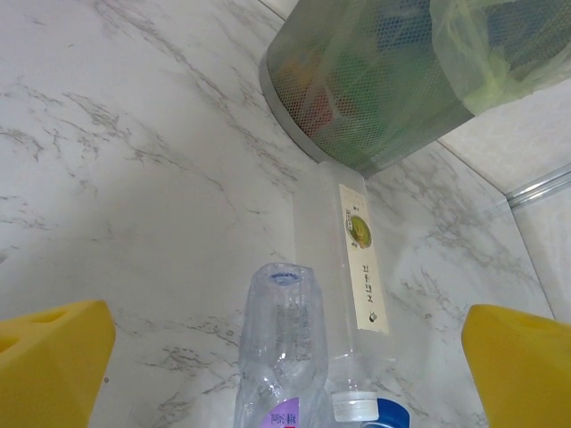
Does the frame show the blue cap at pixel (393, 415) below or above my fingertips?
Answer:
The blue cap at pixel (393, 415) appears below the fingertips in the frame.
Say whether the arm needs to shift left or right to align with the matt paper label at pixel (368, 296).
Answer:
Right for the matt paper label at pixel (368, 296).
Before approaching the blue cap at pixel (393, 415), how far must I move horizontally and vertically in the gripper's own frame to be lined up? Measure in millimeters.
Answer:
Aligning the claw with the blue cap at pixel (393, 415) in the gripper's own frame takes 75 millimeters right and 172 millimeters down.
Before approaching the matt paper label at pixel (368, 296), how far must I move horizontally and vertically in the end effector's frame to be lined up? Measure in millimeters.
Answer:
The gripper should go 58 millimeters right and 108 millimeters down.
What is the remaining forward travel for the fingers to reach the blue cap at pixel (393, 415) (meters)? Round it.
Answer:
I'd say 0.08 meters.
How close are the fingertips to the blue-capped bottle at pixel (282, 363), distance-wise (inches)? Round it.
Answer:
About 6 inches.
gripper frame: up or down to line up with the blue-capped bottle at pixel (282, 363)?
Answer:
It's down in the gripper's frame.
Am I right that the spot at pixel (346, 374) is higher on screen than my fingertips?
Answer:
No.
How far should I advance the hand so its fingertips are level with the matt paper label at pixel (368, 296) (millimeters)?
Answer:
126 millimeters.
